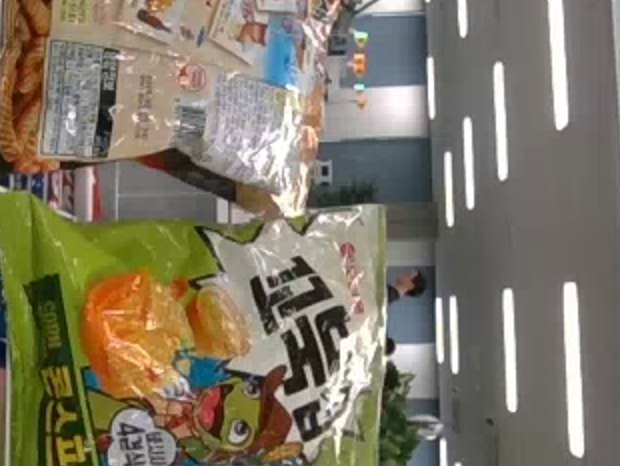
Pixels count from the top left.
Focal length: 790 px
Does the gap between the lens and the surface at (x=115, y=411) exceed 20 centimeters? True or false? True.
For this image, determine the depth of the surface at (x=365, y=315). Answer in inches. 18.9 inches.
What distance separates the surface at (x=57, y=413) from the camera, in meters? 0.392 meters.
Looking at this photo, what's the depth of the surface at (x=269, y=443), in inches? 17.4 inches.
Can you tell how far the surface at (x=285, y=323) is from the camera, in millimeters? 448 millimeters.
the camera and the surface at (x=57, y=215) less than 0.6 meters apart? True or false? True.
